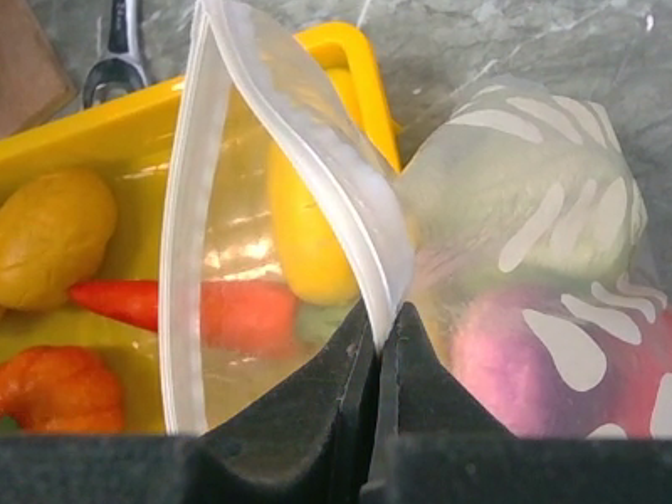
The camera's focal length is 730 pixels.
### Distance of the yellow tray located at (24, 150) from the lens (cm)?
about 41.6cm

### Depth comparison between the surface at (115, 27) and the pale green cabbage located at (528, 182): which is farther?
the surface at (115, 27)

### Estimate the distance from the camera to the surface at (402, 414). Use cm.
about 8.7cm

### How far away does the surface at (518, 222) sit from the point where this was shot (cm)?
about 27.6cm

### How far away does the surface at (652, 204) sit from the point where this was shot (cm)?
about 35.9cm

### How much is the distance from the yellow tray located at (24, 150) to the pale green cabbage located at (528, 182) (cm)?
about 28.2cm

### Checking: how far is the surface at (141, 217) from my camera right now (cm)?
about 45.7cm

